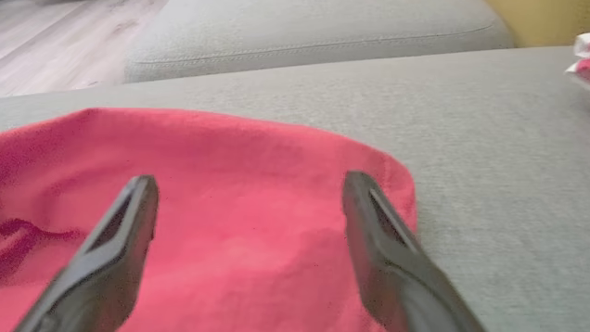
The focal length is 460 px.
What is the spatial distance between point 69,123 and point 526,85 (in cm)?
32.2

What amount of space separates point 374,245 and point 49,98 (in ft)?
1.403

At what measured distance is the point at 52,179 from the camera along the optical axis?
0.218 metres

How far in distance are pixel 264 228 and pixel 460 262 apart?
89 mm

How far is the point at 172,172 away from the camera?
0.220 m

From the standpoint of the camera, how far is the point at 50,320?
0.067m

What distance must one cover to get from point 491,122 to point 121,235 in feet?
0.915

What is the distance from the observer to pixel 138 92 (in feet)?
1.340

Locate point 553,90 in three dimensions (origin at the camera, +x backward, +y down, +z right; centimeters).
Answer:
(-34.9, -5.5, 18.6)

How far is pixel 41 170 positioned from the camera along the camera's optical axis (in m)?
0.218

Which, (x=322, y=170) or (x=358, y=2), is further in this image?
(x=358, y=2)

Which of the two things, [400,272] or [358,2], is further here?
[358,2]

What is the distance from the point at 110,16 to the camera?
7.022 ft

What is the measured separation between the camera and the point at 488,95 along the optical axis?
0.348m

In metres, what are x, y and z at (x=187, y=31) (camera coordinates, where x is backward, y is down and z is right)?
(-0.637, -0.193, -0.154)

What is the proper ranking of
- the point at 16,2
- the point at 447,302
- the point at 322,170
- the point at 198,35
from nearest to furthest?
the point at 447,302, the point at 322,170, the point at 198,35, the point at 16,2

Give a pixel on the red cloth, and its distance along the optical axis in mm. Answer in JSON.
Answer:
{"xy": [169, 227], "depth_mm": 207}

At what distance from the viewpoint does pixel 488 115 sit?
32.0 cm
